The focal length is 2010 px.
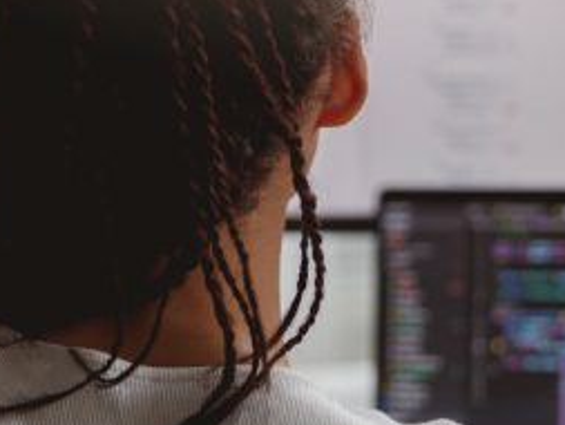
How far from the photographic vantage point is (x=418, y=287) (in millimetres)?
1387

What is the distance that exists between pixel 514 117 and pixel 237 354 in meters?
0.71

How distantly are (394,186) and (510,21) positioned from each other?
17 cm

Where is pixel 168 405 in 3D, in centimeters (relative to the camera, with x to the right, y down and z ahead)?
(-5, 8, 84)

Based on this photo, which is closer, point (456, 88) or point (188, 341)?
point (188, 341)

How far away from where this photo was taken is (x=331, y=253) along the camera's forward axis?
189 centimetres

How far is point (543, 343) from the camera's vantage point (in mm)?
1373

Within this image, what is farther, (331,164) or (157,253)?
(331,164)

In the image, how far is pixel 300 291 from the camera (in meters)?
0.92

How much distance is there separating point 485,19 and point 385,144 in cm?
13

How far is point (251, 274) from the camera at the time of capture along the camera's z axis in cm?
89

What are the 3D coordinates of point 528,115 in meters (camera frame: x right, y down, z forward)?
(0.19, -0.07, 1.55)

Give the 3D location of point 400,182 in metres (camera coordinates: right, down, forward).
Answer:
(0.09, -0.02, 1.58)

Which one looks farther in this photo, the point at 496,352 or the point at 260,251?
the point at 496,352

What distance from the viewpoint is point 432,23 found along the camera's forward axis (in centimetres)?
154

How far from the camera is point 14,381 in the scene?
87 cm

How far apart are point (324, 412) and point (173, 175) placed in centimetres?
12

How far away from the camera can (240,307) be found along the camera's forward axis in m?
0.89

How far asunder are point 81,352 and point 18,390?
0.03 m

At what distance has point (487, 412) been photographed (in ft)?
4.54

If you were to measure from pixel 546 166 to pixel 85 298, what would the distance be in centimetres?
74
